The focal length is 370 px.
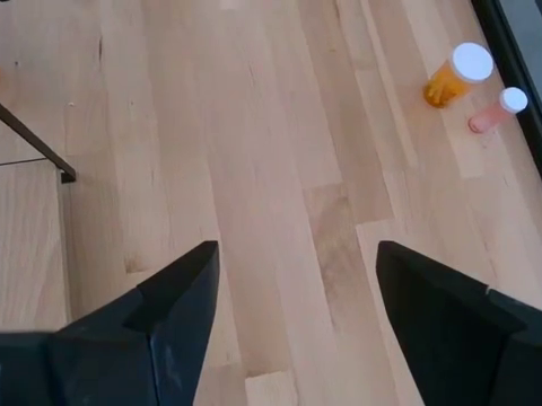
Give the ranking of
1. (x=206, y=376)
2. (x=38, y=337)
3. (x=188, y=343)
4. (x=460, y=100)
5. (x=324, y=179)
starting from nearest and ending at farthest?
(x=38, y=337) < (x=188, y=343) < (x=206, y=376) < (x=324, y=179) < (x=460, y=100)

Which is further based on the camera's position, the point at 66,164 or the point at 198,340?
the point at 66,164

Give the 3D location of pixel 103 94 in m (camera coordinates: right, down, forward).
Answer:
(-0.181, -0.118, 0.389)

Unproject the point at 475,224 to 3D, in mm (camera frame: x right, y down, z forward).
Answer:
(228, 25, 410)

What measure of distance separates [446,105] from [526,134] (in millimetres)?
106

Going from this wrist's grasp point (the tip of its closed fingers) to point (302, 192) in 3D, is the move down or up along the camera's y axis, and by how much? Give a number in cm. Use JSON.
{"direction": "up", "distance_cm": 3.0}

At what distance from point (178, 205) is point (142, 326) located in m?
0.32

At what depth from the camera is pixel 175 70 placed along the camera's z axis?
40.9cm

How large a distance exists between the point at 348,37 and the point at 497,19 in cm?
19.9

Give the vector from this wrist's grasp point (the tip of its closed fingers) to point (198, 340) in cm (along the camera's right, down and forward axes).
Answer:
(-2.6, 1.6, -2.0)

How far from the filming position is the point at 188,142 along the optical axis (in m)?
0.39

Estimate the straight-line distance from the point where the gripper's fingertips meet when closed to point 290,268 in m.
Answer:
0.27

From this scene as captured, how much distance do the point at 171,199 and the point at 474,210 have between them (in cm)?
33.4

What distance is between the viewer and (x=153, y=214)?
36.4 centimetres

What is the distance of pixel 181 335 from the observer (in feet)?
0.25

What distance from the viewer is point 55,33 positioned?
400 millimetres

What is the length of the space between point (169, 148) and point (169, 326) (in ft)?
1.11

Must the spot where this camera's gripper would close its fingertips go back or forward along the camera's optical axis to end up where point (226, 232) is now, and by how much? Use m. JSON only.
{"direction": "forward", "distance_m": 0.260}

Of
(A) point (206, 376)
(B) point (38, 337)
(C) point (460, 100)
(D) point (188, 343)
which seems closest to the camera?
(B) point (38, 337)

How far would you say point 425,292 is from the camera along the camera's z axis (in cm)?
8.1

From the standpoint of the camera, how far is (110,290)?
0.34 meters

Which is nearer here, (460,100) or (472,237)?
(472,237)

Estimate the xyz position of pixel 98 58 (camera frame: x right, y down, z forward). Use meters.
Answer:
(-0.191, -0.161, 0.399)

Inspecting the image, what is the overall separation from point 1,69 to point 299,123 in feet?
1.07

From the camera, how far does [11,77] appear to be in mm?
380

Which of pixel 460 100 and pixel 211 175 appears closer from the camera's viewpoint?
pixel 211 175

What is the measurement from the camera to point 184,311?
0.251 feet
